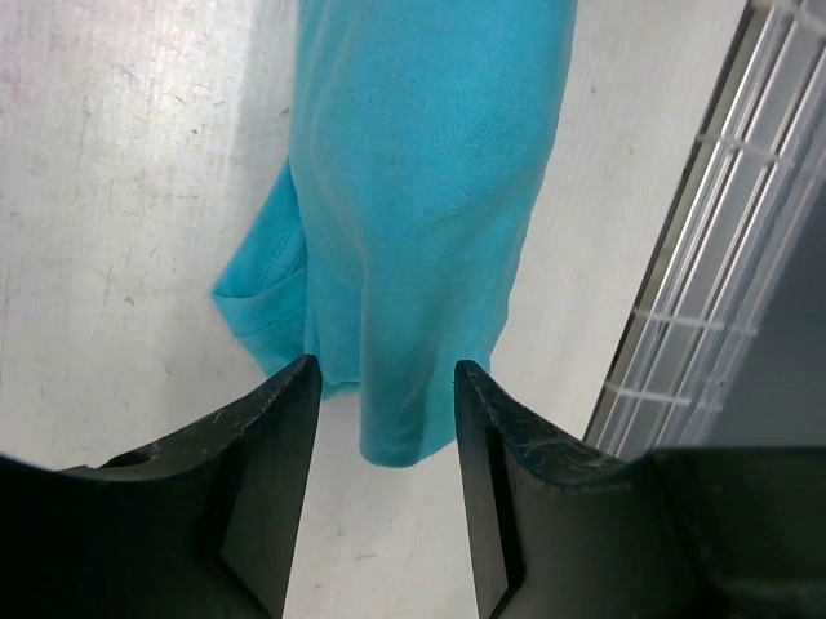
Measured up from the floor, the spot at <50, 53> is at 0.0 cm.
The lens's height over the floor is 21.1 cm.
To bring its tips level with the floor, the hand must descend 8.1 cm.
